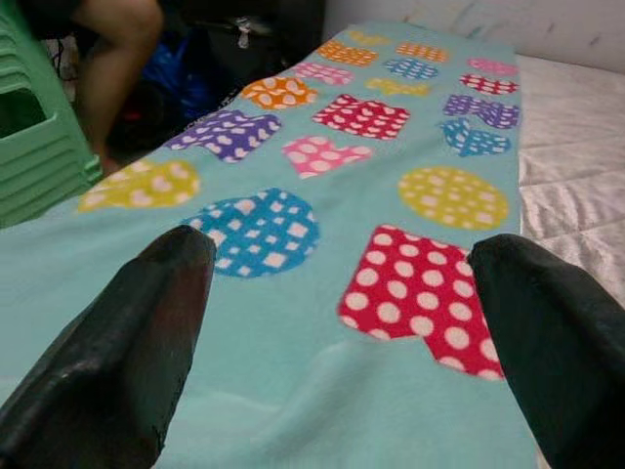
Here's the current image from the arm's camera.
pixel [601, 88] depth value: 99 centimeters
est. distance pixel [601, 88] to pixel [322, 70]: 71 centimeters
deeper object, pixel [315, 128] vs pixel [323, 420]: Pixel [315, 128]
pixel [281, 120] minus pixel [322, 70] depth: -22 centimeters
